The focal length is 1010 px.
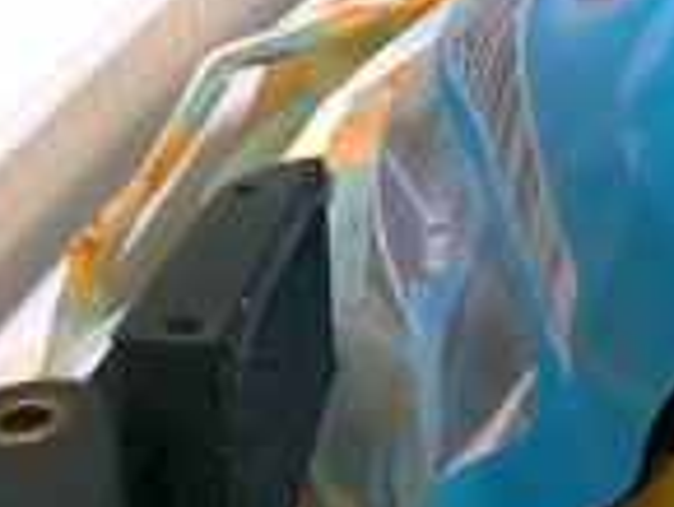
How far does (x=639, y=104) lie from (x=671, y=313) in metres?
0.018

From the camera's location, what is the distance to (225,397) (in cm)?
7.7

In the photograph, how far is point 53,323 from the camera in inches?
9.07

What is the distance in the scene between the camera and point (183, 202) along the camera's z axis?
0.789ft

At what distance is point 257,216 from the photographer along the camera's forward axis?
0.096 meters

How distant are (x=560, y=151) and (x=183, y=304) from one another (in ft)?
0.128

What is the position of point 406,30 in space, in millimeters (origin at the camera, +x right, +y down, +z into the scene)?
(18, -56, 254)

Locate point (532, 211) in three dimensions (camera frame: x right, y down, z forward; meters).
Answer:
(0.020, -0.004, 0.103)

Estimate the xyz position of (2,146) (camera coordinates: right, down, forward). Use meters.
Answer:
(-0.070, -0.023, 0.228)

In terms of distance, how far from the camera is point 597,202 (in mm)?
88

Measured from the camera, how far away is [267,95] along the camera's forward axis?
0.823 ft

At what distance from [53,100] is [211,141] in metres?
0.036

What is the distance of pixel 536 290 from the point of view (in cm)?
10.4

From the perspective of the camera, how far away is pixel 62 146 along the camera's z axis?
25.0 centimetres

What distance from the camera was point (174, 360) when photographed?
76 millimetres

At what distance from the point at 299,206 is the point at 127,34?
0.544 ft

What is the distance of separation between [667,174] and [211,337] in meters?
0.037
